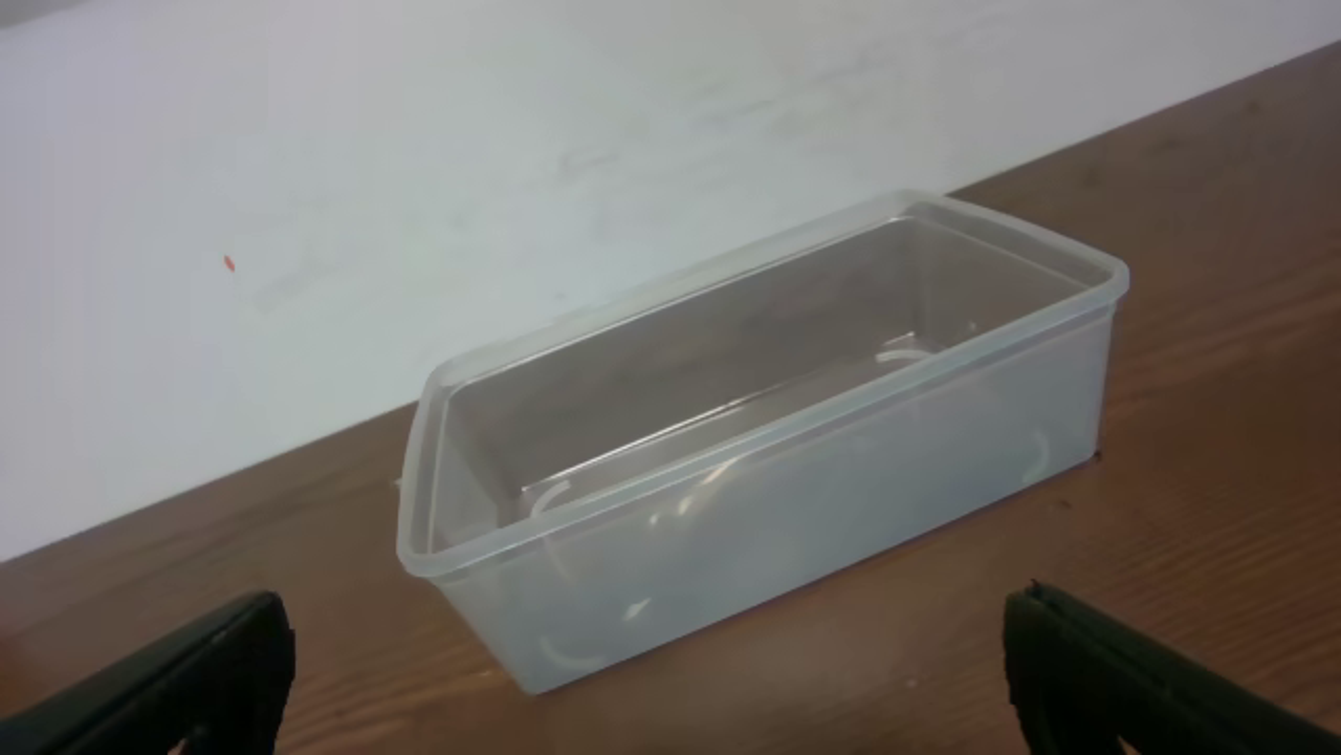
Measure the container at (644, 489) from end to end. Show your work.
Actual size ≈ 30.6 cm
Opposite edges: (402, 564), (1126, 274)
Apparent size = √((1126 - 402)² + (564 - 274)²) = 780 px
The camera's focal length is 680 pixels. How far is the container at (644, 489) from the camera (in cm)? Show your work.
Depth = focal length · actual size / apparent size = 680 · 30.6 / 780 = 26.7 cm
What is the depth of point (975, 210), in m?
0.366
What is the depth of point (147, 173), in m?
0.495
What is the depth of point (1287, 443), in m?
0.304
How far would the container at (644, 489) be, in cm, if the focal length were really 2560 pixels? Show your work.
Depth = focal length · actual size / apparent size = 2560 · 30.6 / 780 = 100.4 cm
